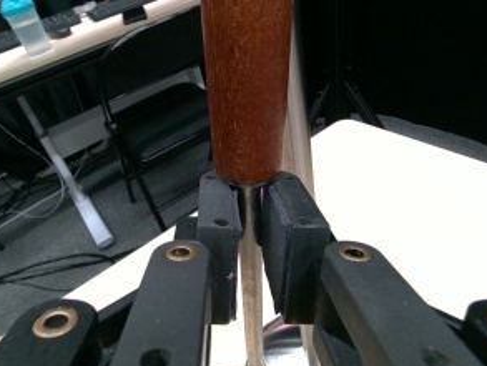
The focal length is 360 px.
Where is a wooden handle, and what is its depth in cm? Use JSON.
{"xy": [245, 24], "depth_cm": 7.6}
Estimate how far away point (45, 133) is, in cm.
139.2
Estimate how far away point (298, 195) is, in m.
0.091
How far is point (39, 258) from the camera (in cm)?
143.9
